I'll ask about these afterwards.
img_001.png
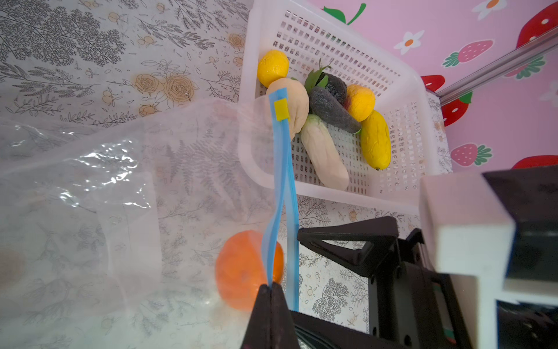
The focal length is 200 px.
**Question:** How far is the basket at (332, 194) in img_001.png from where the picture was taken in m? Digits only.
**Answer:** 0.233

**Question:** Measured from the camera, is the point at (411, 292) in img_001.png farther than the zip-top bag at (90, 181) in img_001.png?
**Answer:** no

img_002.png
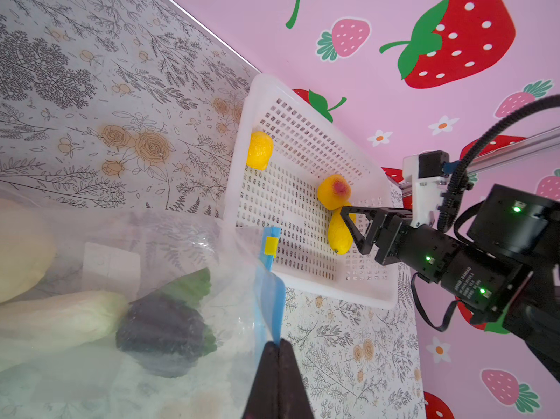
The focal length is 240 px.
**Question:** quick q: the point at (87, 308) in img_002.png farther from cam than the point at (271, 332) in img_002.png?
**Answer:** yes

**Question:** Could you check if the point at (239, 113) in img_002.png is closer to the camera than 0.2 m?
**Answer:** no

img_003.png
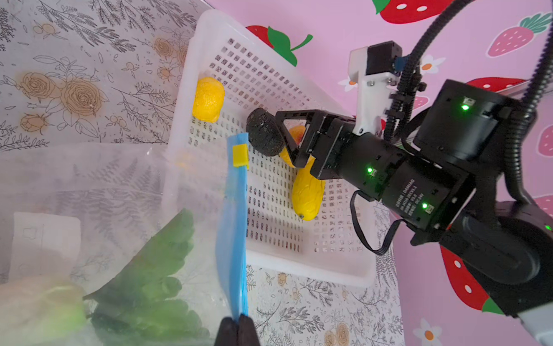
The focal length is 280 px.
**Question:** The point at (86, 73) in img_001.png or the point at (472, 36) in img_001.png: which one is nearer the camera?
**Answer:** point at (86, 73) in img_001.png

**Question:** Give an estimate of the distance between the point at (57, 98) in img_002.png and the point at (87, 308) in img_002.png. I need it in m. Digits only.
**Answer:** 0.227

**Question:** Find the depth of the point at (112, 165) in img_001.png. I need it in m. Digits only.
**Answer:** 0.239

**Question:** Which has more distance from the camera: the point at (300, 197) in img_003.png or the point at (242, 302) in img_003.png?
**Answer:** point at (300, 197) in img_003.png

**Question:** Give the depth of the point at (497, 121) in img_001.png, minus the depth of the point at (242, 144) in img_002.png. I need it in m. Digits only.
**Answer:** 0.272

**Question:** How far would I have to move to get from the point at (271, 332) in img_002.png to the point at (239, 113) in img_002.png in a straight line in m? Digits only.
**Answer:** 0.392

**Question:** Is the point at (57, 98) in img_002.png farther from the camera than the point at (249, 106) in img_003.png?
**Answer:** no

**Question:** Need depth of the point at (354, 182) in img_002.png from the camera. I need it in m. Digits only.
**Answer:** 0.520

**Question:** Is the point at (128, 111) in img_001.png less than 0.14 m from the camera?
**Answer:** no

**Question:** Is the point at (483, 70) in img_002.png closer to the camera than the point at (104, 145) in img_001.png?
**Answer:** no

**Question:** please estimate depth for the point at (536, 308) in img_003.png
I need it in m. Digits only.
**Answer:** 0.235

